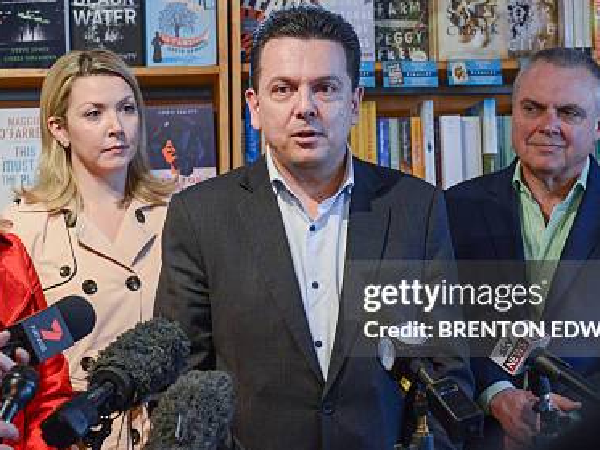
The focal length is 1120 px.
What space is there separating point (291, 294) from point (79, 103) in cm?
76

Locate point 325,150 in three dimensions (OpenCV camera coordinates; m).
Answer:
(0.05, -0.13, 2.01)

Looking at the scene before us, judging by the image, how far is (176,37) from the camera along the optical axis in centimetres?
298

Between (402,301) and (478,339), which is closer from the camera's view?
(402,301)

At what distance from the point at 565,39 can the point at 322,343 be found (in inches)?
60.8

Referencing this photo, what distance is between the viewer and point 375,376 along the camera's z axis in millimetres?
1889

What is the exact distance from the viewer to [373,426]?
1.88m

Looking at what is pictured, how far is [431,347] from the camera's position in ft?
5.95

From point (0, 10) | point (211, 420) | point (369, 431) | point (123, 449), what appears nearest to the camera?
point (211, 420)

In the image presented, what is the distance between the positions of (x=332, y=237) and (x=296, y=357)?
240 millimetres

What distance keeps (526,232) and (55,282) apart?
957 millimetres

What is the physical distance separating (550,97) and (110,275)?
1017 mm

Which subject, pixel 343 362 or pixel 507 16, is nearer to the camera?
pixel 343 362

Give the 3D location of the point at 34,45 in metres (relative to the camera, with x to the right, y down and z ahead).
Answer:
(-0.71, -0.48, 2.95)

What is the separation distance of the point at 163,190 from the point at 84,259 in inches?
9.6

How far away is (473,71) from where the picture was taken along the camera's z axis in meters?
3.02

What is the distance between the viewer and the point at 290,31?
207cm

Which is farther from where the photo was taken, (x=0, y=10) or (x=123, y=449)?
(x=0, y=10)

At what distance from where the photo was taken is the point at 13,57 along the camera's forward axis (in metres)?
2.95

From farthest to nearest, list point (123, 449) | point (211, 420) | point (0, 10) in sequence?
point (0, 10), point (123, 449), point (211, 420)

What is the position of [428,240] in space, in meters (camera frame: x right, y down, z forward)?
(0.22, 0.03, 1.98)

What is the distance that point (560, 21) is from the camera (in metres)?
3.11

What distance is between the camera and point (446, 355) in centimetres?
189
